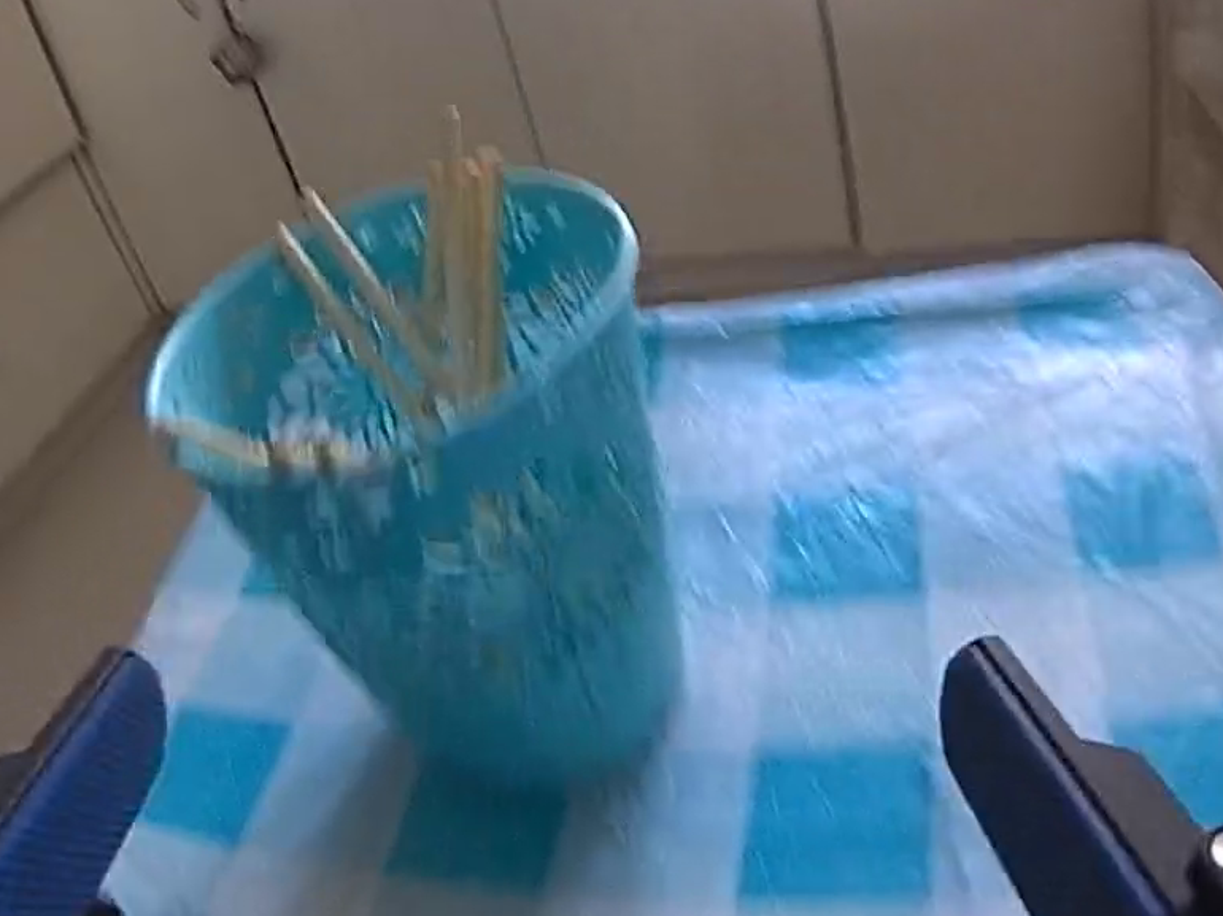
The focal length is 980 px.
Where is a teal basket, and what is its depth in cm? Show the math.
Pixel: (488, 573)
Opposite edges: (223, 511), (656, 465)
Apparent size = √((656 − 223)² + (511 − 465)²) = 435 px
Physical size ≈ 10.6 cm
Depth = focal length × physical size / apparent size = 980 × 10.6 / 435 = 23.9 cm
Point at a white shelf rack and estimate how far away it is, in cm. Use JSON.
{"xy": [1220, 23], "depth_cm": 66.5}
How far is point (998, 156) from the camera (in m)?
0.99
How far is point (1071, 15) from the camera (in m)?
0.86
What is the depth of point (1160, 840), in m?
0.07
